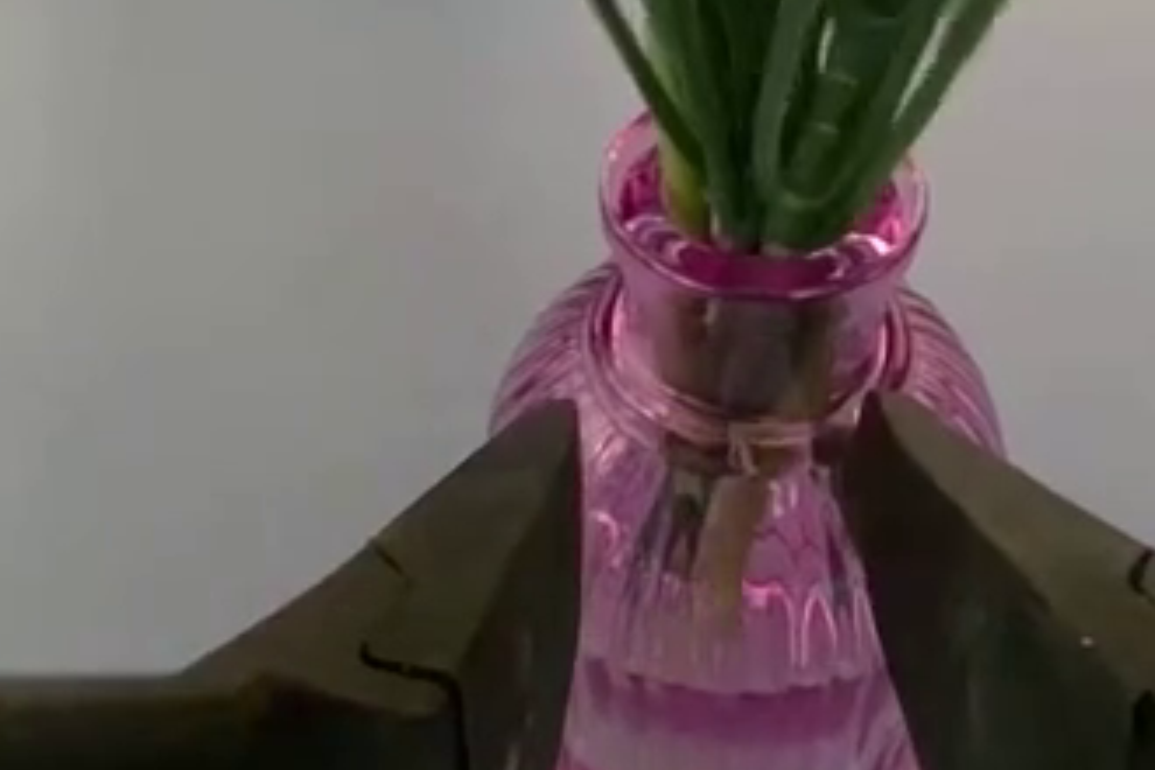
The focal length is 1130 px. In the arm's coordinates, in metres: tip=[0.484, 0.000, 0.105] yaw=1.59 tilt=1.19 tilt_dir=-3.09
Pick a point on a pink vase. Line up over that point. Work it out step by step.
Pink vase: at (729, 642)
Where the gripper would land: (725, 451)
Gap right in the picture ~ 0.001 m
Gap up in the picture ~ -0.005 m
Picture right, in the arm's axes = (cos(yaw), sin(yaw)) = (cos(1.59), sin(1.59)) = (-0.019, 1.000)
Picture up, in the arm's axes = (-sin(yaw), cos(yaw)) = (-1.000, -0.019)
Move = gap right * picture right + gap up * picture up = 0.001 * (-0.019, 1.000) + (-0.005) * (-1.000, -0.019) = (0.005, 0.001) m
New position = tip + move = (0.484, 0.000) + (0.005, 0.001) = (0.489, 0.001) m
Length of the move = sqrt(0.005**2 + 0.001**2) = 0.005 m
Lined up before moving (within 0.02 m)? 0.005 < 0.02, so yes
